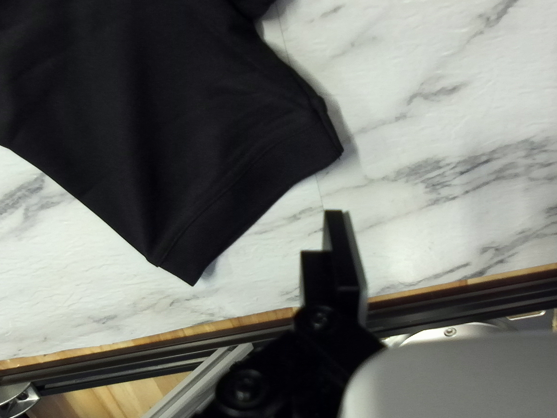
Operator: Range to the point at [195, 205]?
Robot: 0.327m
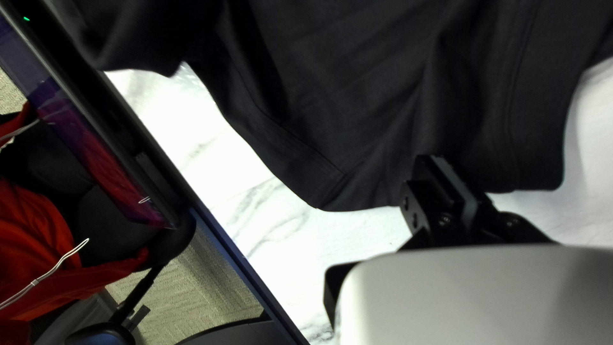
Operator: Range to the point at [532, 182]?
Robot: 0.198m
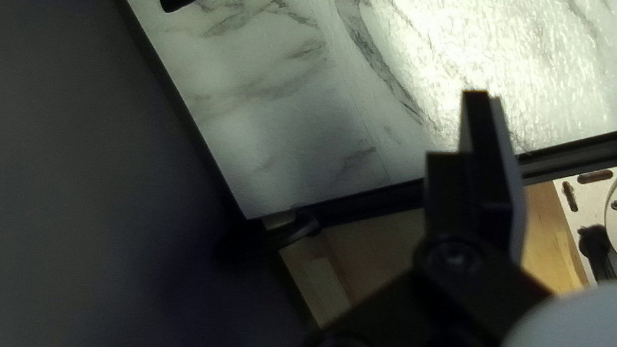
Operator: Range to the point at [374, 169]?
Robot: 0.631m
